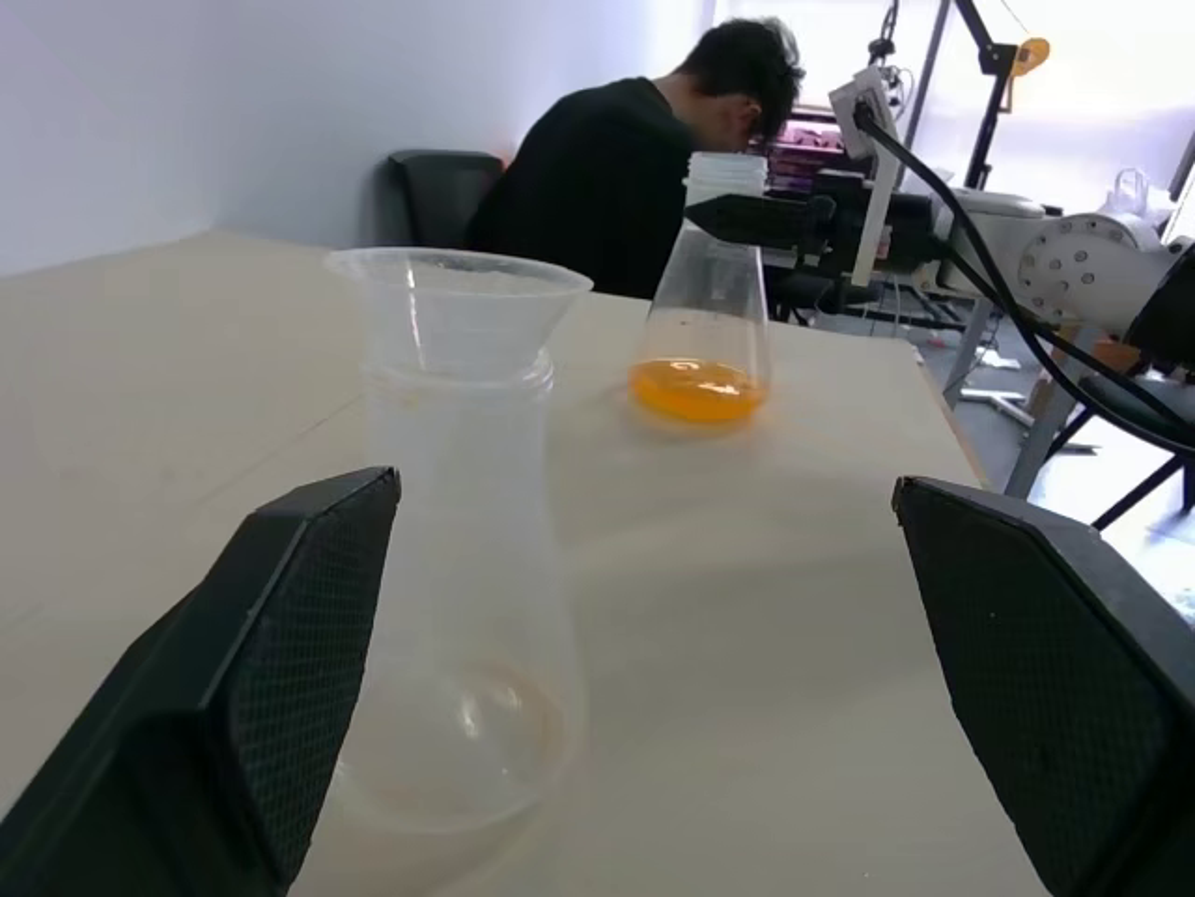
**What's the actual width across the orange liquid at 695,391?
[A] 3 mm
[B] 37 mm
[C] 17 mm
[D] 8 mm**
[B]

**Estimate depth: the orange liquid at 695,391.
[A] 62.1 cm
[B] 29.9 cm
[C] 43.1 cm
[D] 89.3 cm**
[C]

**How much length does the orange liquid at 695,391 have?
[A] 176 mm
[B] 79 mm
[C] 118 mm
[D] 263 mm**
[B]

